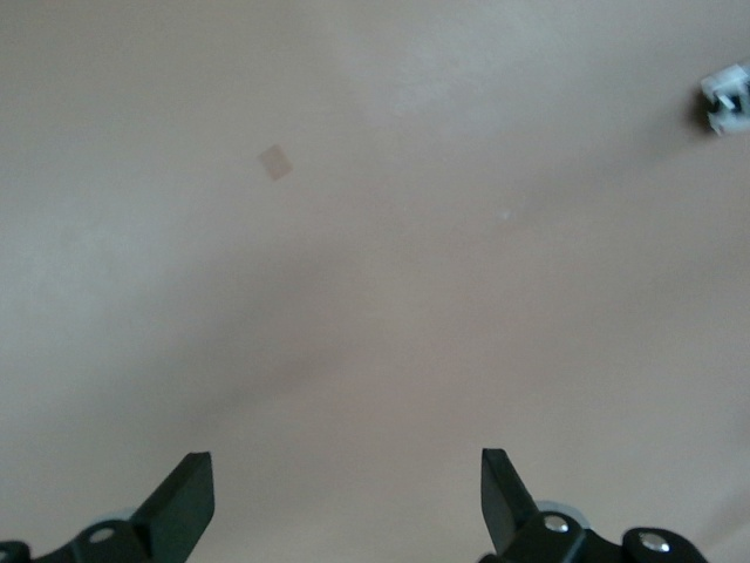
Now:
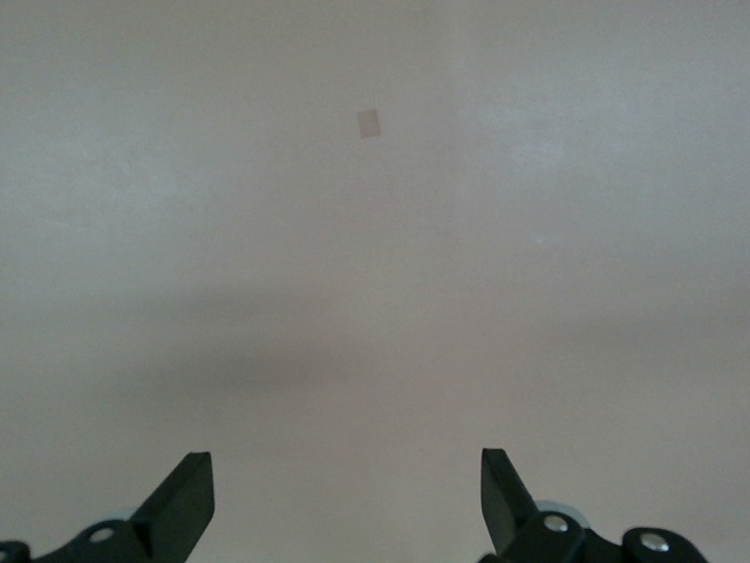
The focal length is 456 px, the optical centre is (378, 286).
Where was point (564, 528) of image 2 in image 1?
on the gripper
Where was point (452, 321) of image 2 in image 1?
[446, 329]
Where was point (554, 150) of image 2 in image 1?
[486, 112]
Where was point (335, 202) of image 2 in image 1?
[275, 258]
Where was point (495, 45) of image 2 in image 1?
[377, 20]
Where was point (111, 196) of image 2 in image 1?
[44, 341]
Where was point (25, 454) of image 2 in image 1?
out of view
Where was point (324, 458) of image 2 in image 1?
[370, 503]
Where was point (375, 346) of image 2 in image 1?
[377, 383]
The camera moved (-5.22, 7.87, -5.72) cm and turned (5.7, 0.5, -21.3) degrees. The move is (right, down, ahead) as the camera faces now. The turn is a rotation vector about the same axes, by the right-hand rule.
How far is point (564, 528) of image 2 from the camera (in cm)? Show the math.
In image 1: it moves with the camera, so can't triangulate
Depth by eye ≈ 10.2 cm
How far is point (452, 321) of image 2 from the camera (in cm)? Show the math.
In image 1: (446, 329)
Lens distortion: small
Corrected for the turn = (446, 329) rotated by (-5.7, -0.5, 21.3) degrees = (414, 396)
Parallax in y = 396 - 321 = 75 px
Pixels from centre = 396 - 286 = 110 px
Depth = (focal length × move down - pixels from centre × move ahead) / parallax = (456 × 7.87 - 110 × (-5.72)) / 75 = (3588.72 - (-629.2)) / 75 = 4217.92 / 75 = 56.2 cm
